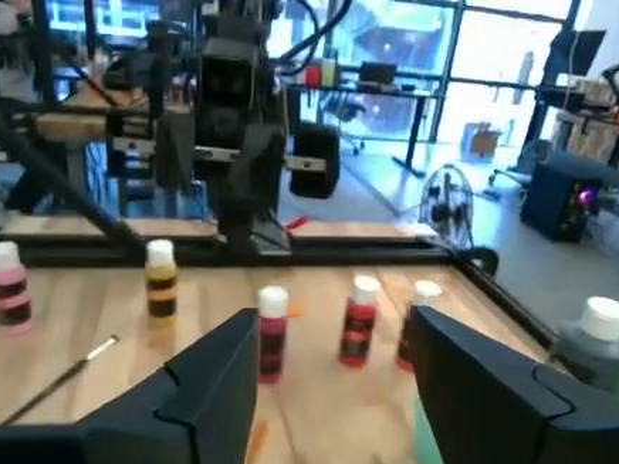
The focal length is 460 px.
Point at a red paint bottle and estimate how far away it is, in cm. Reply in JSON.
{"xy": [362, 302], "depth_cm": 47.7}
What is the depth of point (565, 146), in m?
3.71
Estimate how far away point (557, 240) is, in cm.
325.7
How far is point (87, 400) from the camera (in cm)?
42.1
